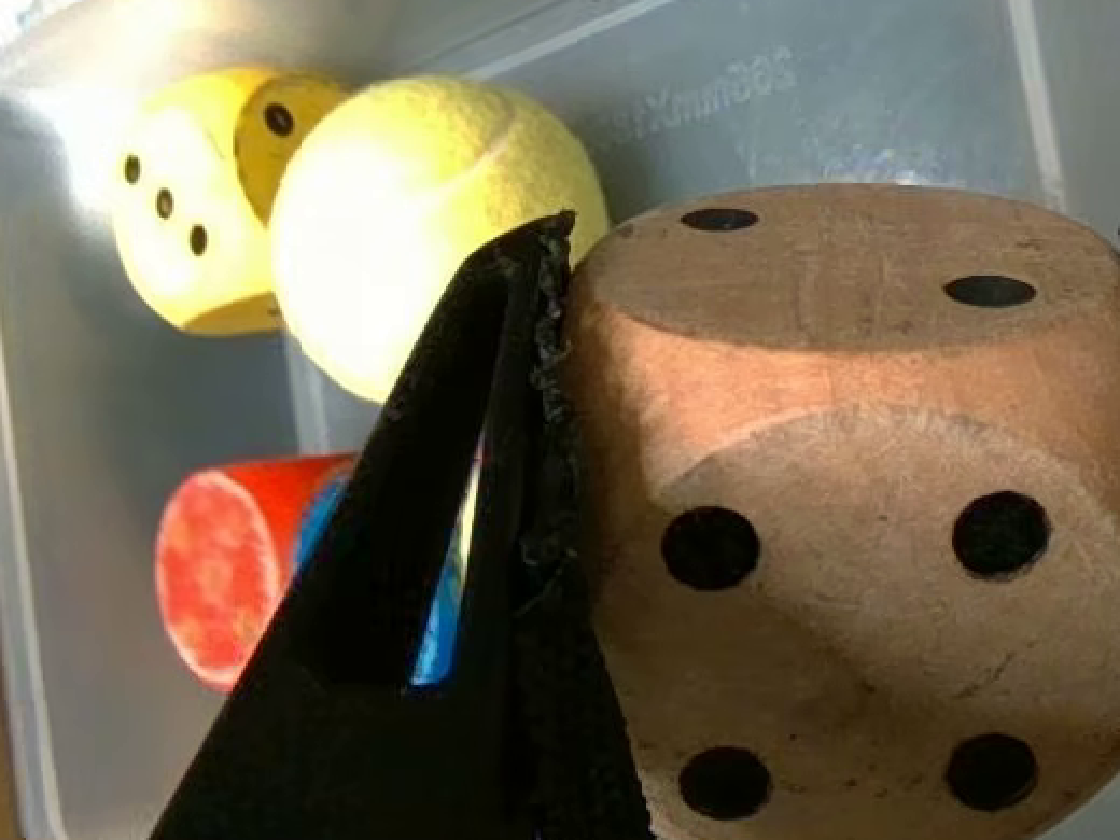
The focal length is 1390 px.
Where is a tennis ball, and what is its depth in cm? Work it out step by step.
Pixel: (414, 216)
Opposite edges: (282, 309), (550, 114)
Size in the image = sqrt((550 - 282)^2 + (309 - 114)^2) = 331 px
True size: about 6.1 cm
Depth = focal length * true size / size in the image = 1390 * 6.1 / 331 = 25.6 cm
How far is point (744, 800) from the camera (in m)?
0.095
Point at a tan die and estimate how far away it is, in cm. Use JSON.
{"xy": [866, 543], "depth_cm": 8.8}
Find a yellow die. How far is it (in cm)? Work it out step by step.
Pixel: (188, 216)
Opposite edges: (175, 324), (247, 68)
Size in the image = sqrt((247 - 175)^2 + (324 - 68)^2) = 266 px
True size: about 5.7 cm
Depth = focal length * true size / size in the image = 1390 * 5.7 / 266 = 29.8 cm
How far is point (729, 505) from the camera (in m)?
0.087
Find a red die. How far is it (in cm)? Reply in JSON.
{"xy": [229, 586], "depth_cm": 28.7}
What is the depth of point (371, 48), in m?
0.298
